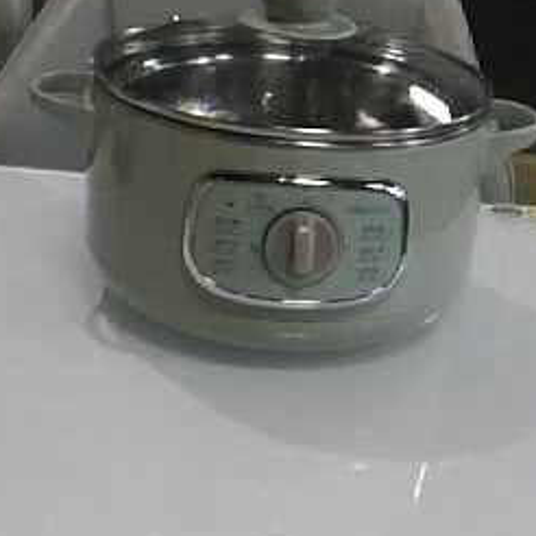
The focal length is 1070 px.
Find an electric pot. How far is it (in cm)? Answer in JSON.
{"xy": [293, 155], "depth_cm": 55.2}
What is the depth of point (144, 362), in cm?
62.2
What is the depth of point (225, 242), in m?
0.57
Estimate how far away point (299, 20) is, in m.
0.62
